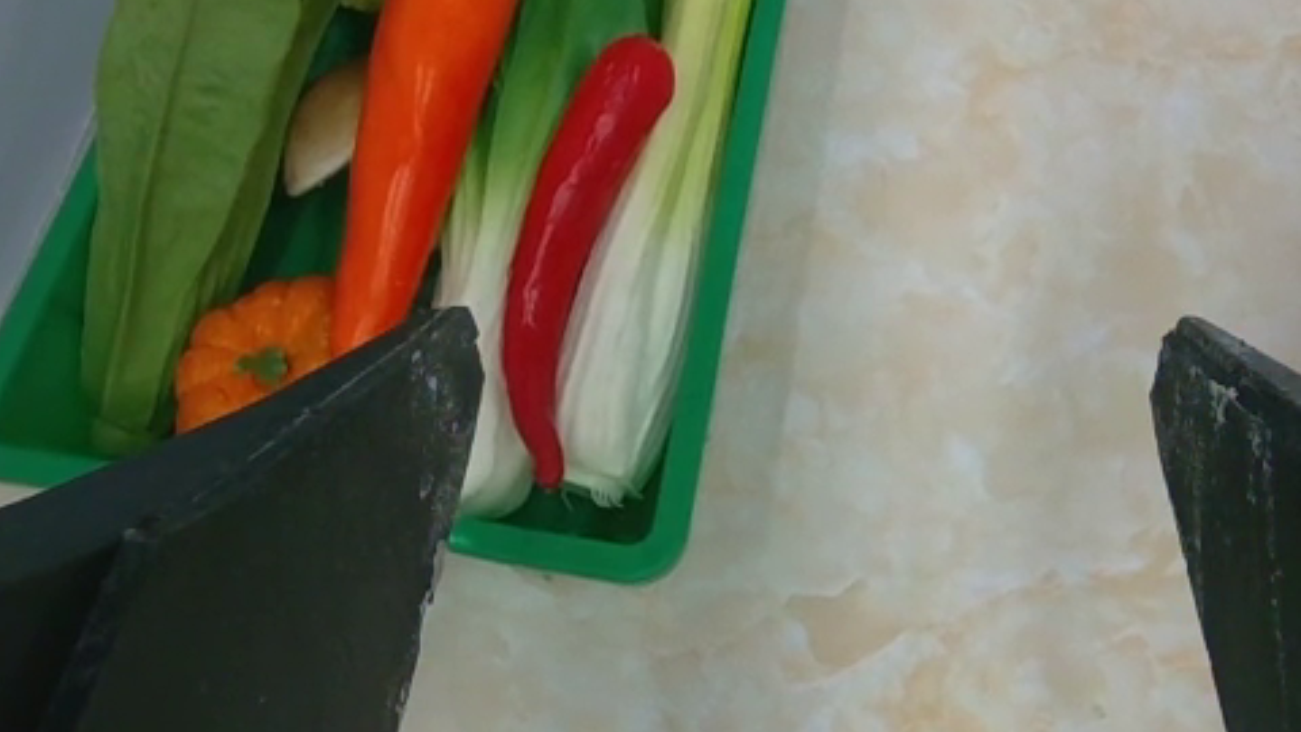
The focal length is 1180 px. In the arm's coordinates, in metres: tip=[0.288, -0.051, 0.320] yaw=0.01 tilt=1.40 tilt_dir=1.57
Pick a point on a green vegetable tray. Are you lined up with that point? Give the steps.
Green vegetable tray: pixel (23, 418)
Going straight down, the gripper lands at: (765, 683)
Offset right in the picture ≈ -0.255 m
Offset up in the picture ≈ 0.075 m
Picture right, in the arm's axes = (cos(yaw), sin(yaw)) = (cos(0.01), sin(0.01)) = (1.000, 0.010)
Picture up, in the arm's axes = (-sin(yaw), cos(yaw)) = (-0.010, 1.000)
Move = offset right × picture right + offset up × picture up = -0.255 × (1.000, 0.010) + 0.075 × (-0.010, 1.000) = (-0.256, 0.072) m
New position = tip + move = (0.288, -0.051) + (-0.256, 0.072) = (0.032, 0.021) m
Distance to move = √((-0.256)² + 0.072²) = 0.266 m
Lined up (within 0.02 m)? 0.266 ≥ 0.02, so no
